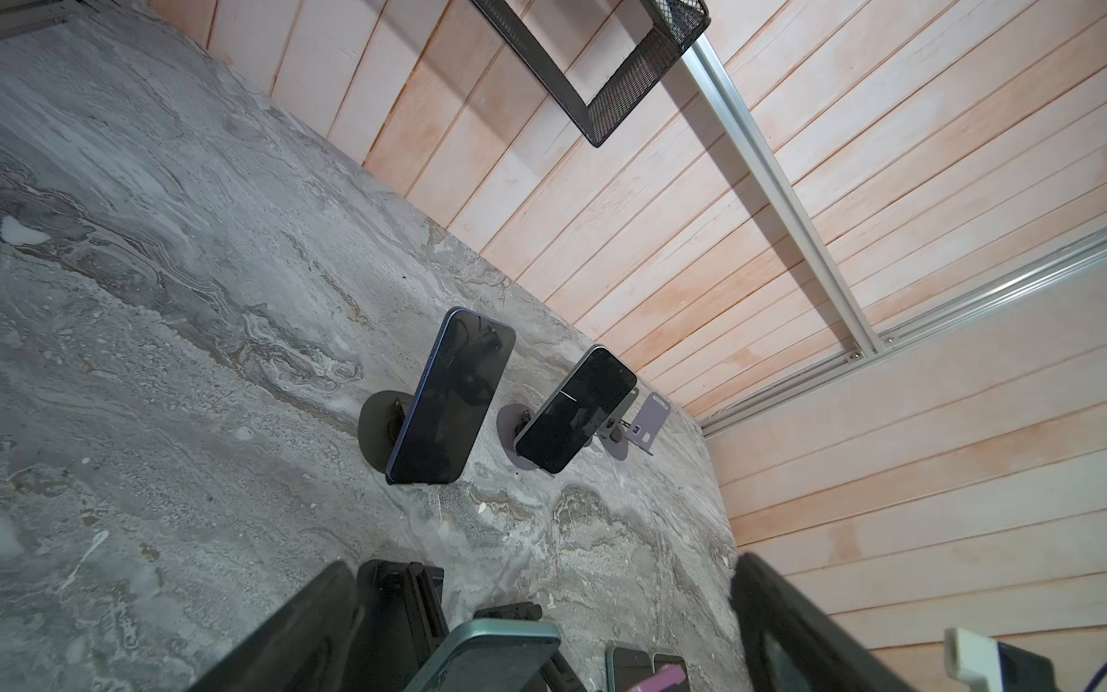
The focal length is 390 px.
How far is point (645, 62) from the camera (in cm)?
37.3
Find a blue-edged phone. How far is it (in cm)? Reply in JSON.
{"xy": [474, 342], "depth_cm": 31.4}
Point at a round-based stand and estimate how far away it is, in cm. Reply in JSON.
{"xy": [382, 409], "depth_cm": 36.7}
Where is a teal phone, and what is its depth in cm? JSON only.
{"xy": [490, 654], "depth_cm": 19.6}
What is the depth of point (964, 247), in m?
0.63
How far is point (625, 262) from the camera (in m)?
0.65
